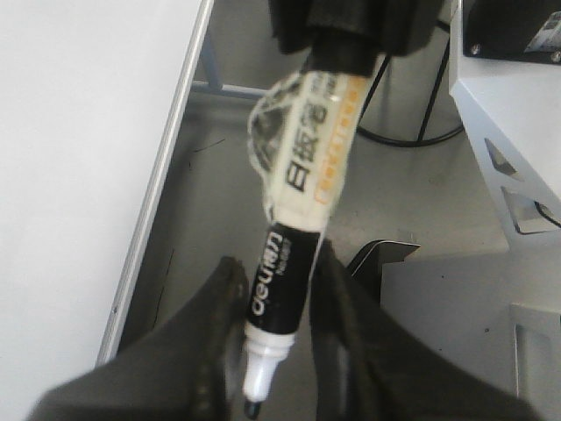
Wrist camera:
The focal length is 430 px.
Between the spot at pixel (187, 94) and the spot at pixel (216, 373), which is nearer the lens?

the spot at pixel (216, 373)

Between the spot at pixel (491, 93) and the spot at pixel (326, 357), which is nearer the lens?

the spot at pixel (326, 357)

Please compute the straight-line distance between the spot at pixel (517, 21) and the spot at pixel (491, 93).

6.1 cm

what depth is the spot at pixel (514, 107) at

38.8 cm

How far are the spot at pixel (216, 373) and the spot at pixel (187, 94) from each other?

45.1 cm

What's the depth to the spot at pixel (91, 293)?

37.8 cm

